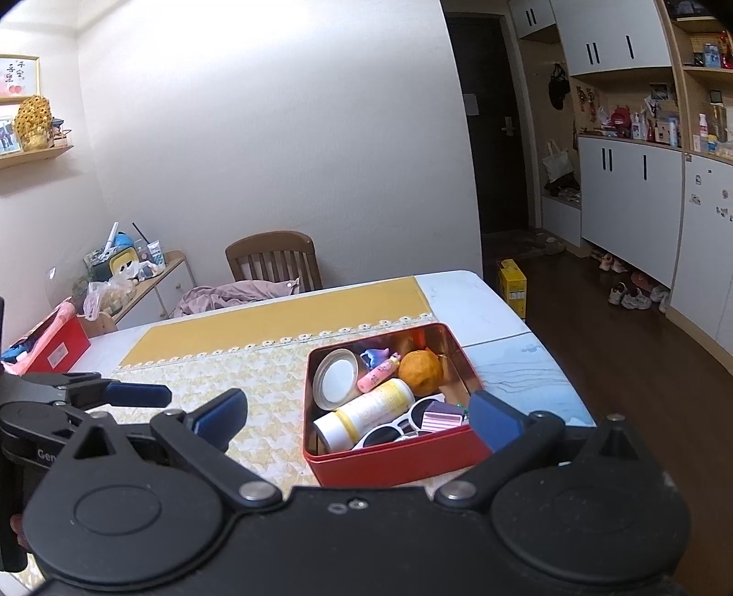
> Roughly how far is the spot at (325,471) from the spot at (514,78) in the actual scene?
328.4 cm.
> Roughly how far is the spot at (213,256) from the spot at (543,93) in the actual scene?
291.6 cm.
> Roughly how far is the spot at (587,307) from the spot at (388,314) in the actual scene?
172.1 cm.
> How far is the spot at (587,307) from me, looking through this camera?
171.7 cm.
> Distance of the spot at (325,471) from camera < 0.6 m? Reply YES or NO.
YES.
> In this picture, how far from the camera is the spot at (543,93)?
219.7 cm.
